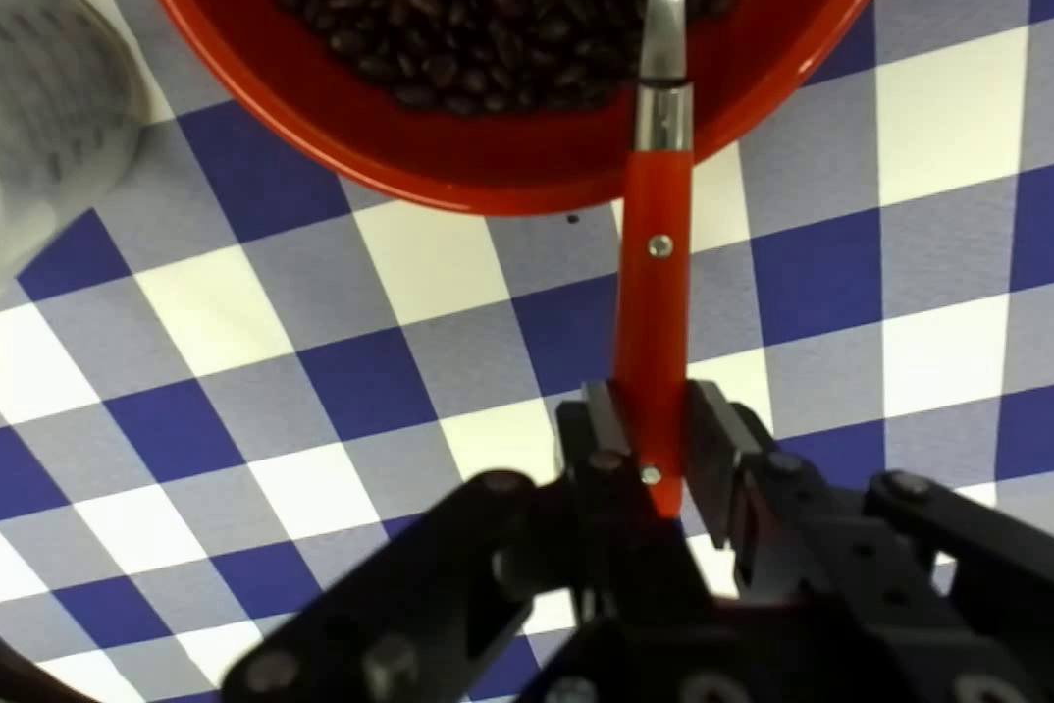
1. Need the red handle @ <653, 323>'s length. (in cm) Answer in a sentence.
Measured end to end, the red handle @ <653, 323> is approximately 6.7 cm.
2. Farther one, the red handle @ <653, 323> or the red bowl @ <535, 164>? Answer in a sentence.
In terms of distance to the camera, between the red handle @ <653, 323> and the red bowl @ <535, 164> the larger belongs to the red bowl.
